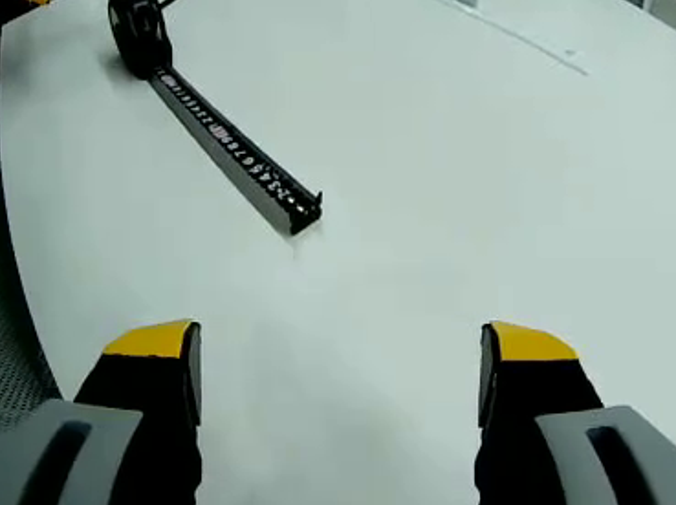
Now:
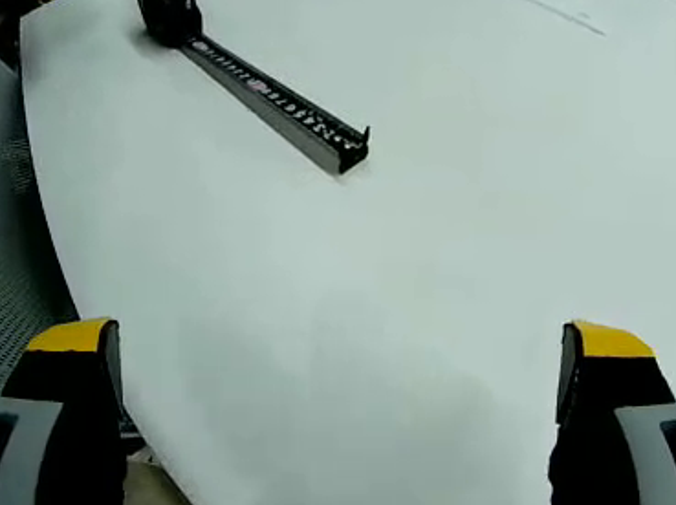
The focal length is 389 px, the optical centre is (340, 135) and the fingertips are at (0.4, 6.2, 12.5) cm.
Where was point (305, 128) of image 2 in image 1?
[259, 186]
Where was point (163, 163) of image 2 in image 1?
[125, 210]
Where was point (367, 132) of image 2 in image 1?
[319, 196]
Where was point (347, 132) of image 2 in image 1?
[300, 193]
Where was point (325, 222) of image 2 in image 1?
[273, 285]
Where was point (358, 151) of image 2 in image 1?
[310, 214]
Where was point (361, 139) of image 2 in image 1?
[314, 202]
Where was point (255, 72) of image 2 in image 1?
[218, 116]
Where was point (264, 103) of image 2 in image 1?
[224, 153]
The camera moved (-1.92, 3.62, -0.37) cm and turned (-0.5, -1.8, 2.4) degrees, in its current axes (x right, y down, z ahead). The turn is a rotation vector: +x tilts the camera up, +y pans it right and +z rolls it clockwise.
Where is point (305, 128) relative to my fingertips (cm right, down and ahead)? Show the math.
In image 1: (259, 186)
Lens distortion: small
Without the rotation = (259, 186) rotated by (0.5, 1.8, -2.4) degrees = (274, 185)
Parallax in y = 185 - 128 = 57 px
Pixels from centre = 185 - 135 = 50 px
Depth = (focal length * move down - pixels from centre * move ahead) / parallax = (389 * 3.62 - 50 * (-0.37)) / 57 = (1408.18 - (-18.5)) / 57 = 1426.68 / 57 = 25.0 cm
Right of the camera = (x - centre x) * depth / focal length = (305 - 340) * 25.0 / 389 = -2.2 cm
Down from the camera = (y - centre y) * depth / focal length = (128 - 135) * 25.0 / 389 = -0.4 cm
Offset = (right, down, depth) - fingertips = (-2.2, -0.4, 25.0) - (0.4, 6.2, 12.5) = (-2.6, -6.6, 12.5) cm
Would closing now pinch that exact spot? no
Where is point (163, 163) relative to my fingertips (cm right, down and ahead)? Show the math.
In image 1: (125, 210)
Lens distortion: too large to triangulate
Depth: about 24.1 cm
Right of the camera: about -11.8 cm
Down from the camera: about 1.9 cm
Offset = (right, down, depth) - fingertips = (-11.8, 1.9, 24.1) - (0.4, 6.2, 12.5) = (-12.2, -4.3, 11.6) cm
Would closing now pinch that exact spot? no
